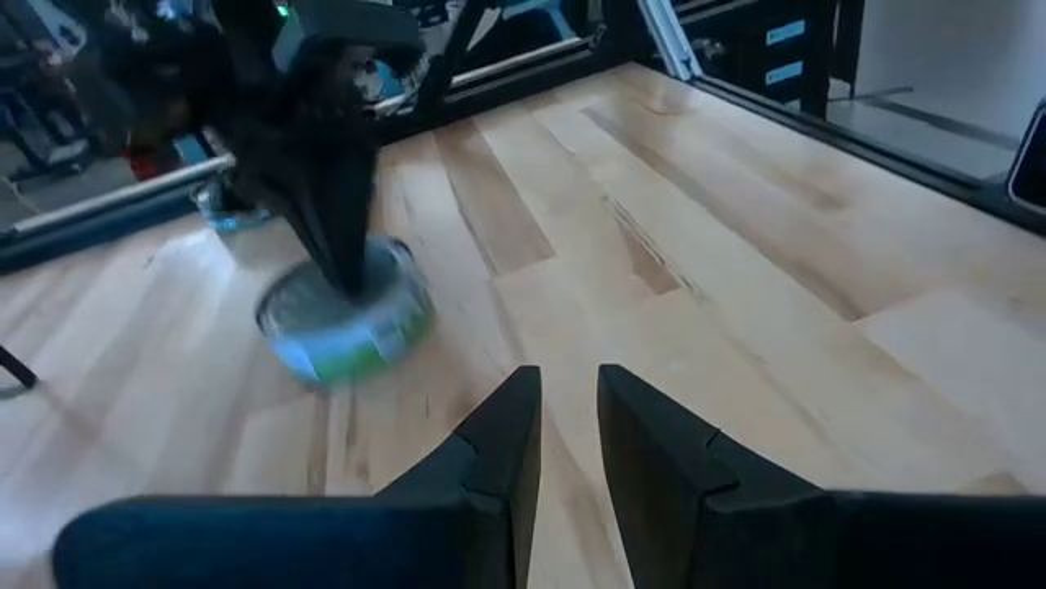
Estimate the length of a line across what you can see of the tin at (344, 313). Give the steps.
Real size: about 8.3 cm
Opposite edges: (273, 349), (422, 275)
Size in the image = sqrt((422 - 273)^2 + (349 - 275)^2) = 166 px
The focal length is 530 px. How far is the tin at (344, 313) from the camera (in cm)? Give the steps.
Depth = focal length * real size / size in the image = 530 * 8.3 / 166 = 26.5 cm
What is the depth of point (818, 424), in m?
0.180
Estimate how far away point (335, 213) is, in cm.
26.2
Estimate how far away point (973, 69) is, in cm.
206.5
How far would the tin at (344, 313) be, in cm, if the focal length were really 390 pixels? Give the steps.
Depth = focal length * real size / size in the image = 390 * 8.3 / 166 = 19.5 cm
